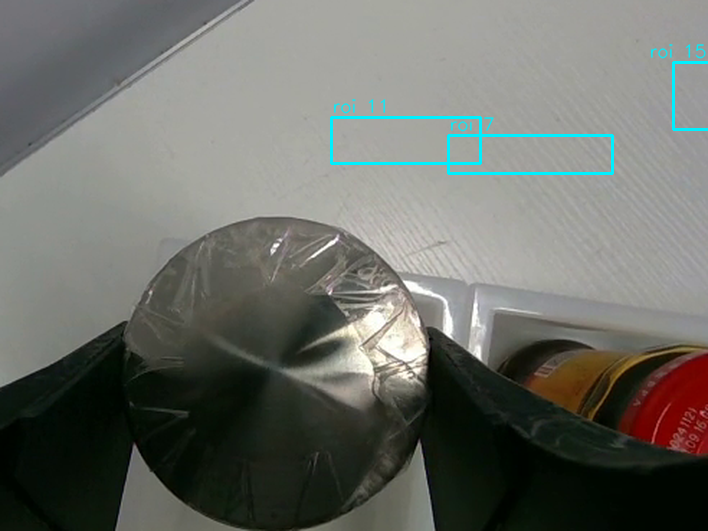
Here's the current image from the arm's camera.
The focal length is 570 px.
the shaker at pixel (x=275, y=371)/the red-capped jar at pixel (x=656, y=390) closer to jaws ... The shaker
